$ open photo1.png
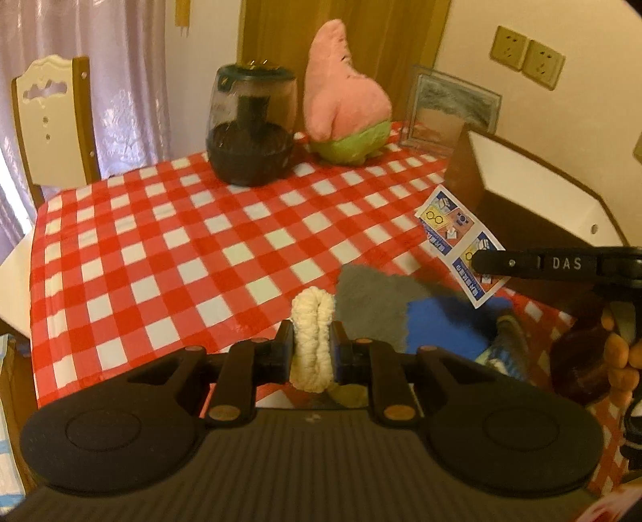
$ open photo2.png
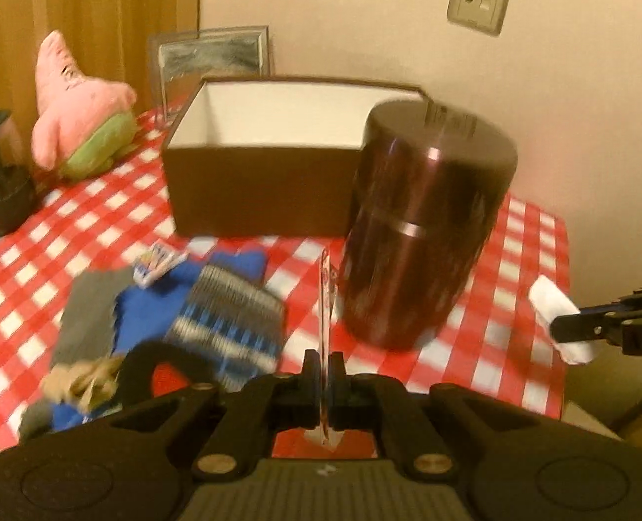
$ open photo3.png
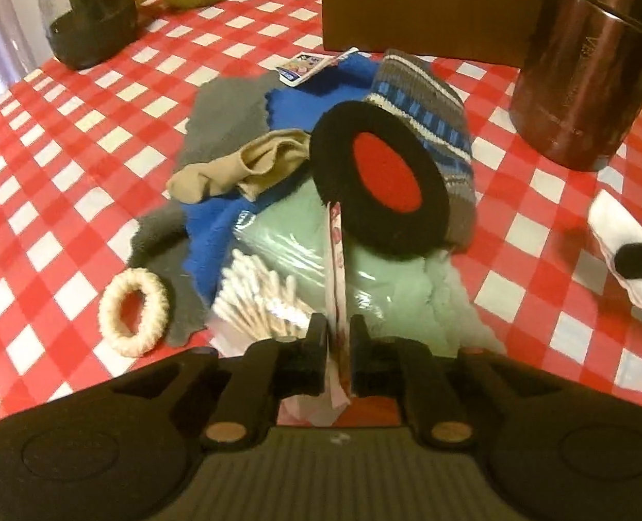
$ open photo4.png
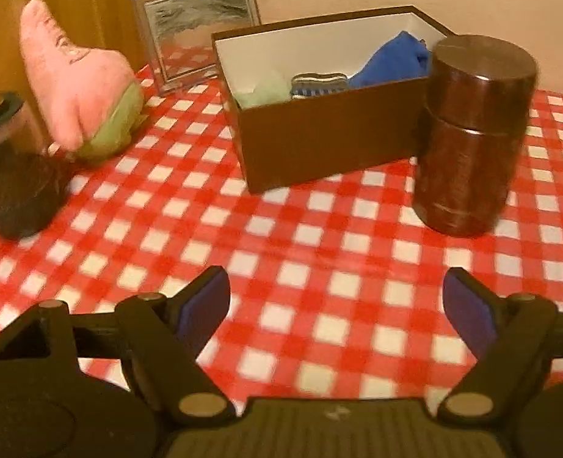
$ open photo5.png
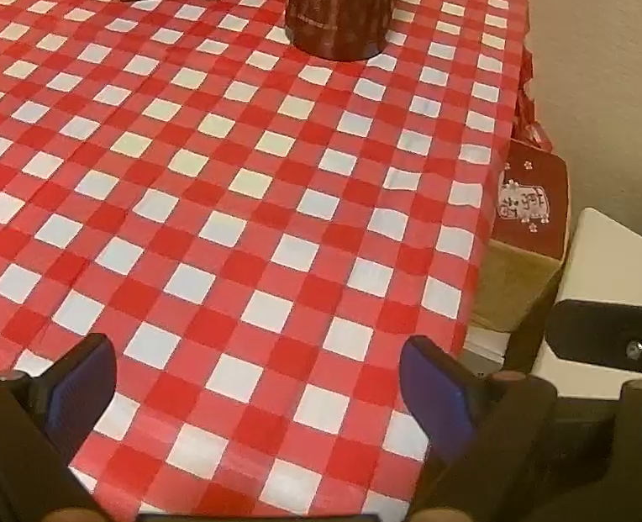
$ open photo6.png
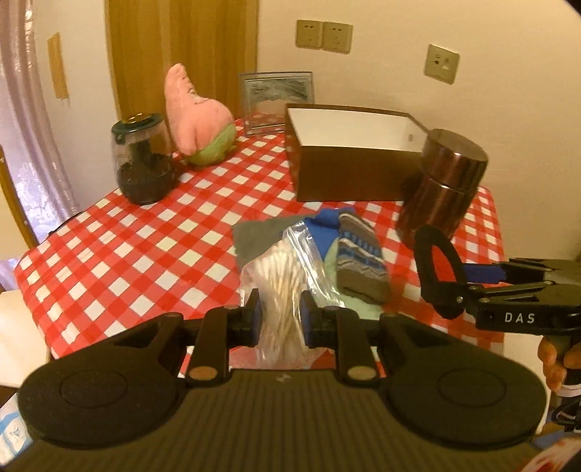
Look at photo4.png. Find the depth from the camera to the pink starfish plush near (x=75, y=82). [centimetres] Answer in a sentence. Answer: The pink starfish plush near (x=75, y=82) sits about 53.8 centimetres away.
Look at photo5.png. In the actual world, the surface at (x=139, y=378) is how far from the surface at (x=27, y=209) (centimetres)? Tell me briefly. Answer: ~17.4 centimetres
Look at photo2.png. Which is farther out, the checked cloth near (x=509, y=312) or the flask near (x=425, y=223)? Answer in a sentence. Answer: The farther one is the checked cloth.
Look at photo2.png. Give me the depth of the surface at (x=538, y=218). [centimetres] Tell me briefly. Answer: 51.0 centimetres from the camera.
